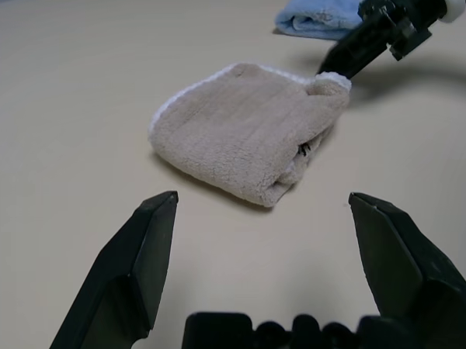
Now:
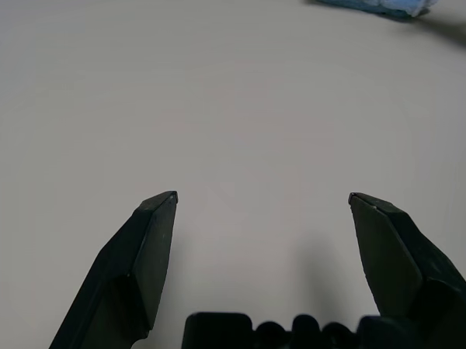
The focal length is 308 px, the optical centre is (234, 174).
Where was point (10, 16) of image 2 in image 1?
[2, 87]
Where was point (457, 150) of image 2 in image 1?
[431, 160]
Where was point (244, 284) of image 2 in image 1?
hidden
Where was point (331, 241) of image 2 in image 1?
[321, 268]
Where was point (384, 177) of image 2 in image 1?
hidden
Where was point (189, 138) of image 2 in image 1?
[180, 185]
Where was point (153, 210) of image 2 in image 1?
on the gripper
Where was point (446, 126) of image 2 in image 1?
[418, 137]
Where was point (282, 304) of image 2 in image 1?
hidden
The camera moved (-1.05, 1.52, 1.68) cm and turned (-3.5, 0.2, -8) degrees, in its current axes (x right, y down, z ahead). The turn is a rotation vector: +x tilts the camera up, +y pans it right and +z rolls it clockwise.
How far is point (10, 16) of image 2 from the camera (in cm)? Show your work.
In image 1: (2, 87)
Lens distortion: small
With the camera's turn undone = (2, 87) rotated by (3.5, -0.2, 8) degrees = (11, 33)
Disparity in y = 33 - 16 = 17 px
Pixels from centre = 33 - 174 = -141 px
Depth = (focal length * move down - pixels from centre * move ahead) / disparity = (308 * 1.52 - (-141) * 1.68) / 17 = (468.16 - (-236.88)) / 17 = 705.04 / 17 = 41.5 cm
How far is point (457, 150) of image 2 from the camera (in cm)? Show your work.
In image 1: (431, 160)
Lens distortion: small
With the camera's turn undone = (431, 160) rotated by (3.5, -0.2, 8) degrees = (431, 169)
Disparity in x = 431 - 457 = -26 px
Pixels from centre = 431 - 234 = 197 px
Depth = (focal length * move right - pixels from centre * move ahead) / disparity = (308 * (-1.05) - 197 * 1.68) / (-26) = (-323.4 - 330.96) / (-26) = -654.36 / (-26) = 25.2 cm
